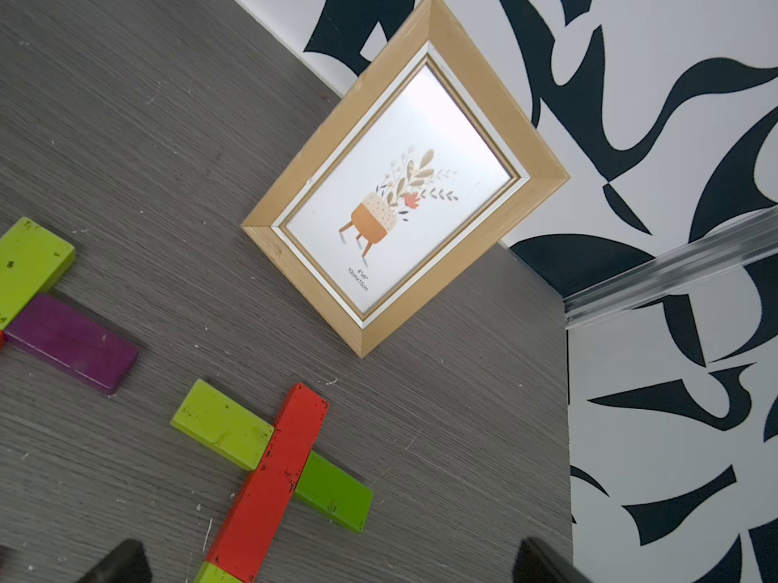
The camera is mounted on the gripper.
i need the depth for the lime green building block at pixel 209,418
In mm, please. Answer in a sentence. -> The camera sees the lime green building block at pixel 209,418 at a depth of 238 mm.
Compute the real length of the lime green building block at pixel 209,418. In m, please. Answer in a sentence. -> The longest measurement of the lime green building block at pixel 209,418 is around 0.058 m.
